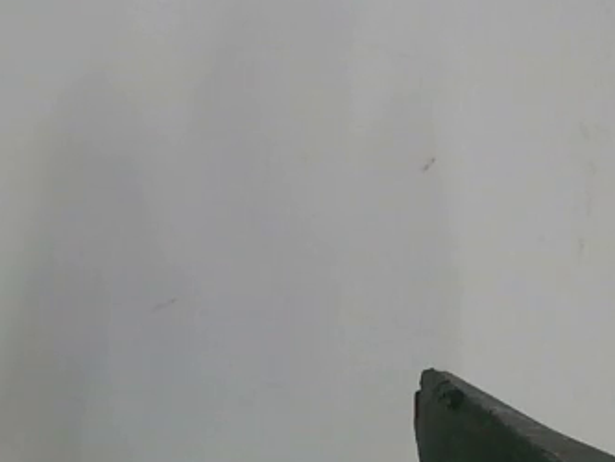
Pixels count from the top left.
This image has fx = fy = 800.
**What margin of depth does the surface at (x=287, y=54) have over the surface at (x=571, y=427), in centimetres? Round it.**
8cm

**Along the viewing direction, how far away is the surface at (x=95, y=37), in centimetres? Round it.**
33cm

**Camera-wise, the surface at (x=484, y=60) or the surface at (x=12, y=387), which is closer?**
the surface at (x=12, y=387)

